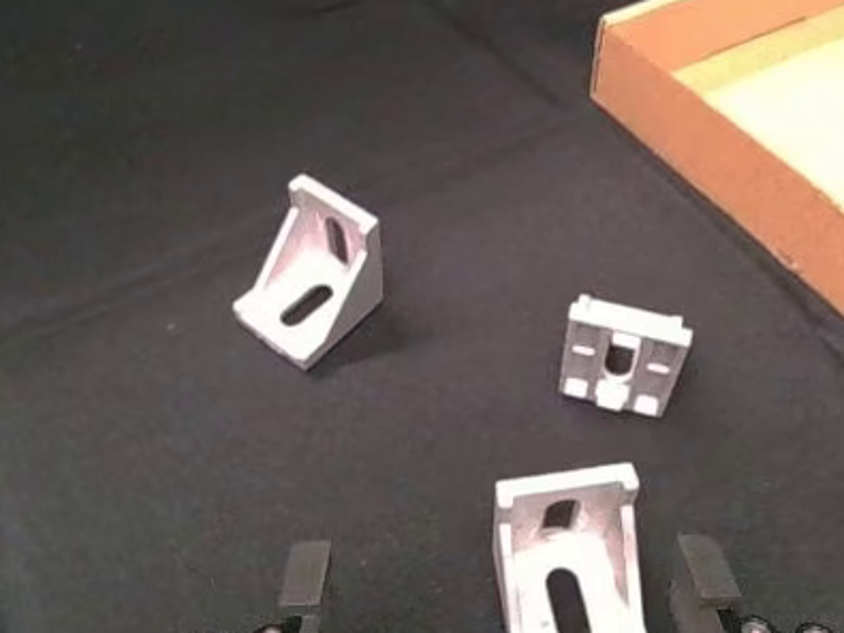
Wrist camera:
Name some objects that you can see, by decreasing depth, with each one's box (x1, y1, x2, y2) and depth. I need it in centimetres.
silver metal angle bracket: [233, 175, 382, 370]; 29.5 cm
silver metal angle bracket: [560, 295, 692, 417]; 25.8 cm

